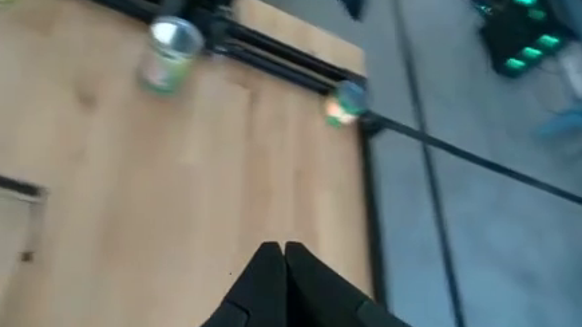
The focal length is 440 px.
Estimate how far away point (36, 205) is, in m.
0.377
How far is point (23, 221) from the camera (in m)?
0.372
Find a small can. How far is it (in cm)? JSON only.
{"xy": [175, 44], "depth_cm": 61.7}
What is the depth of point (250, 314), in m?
0.069
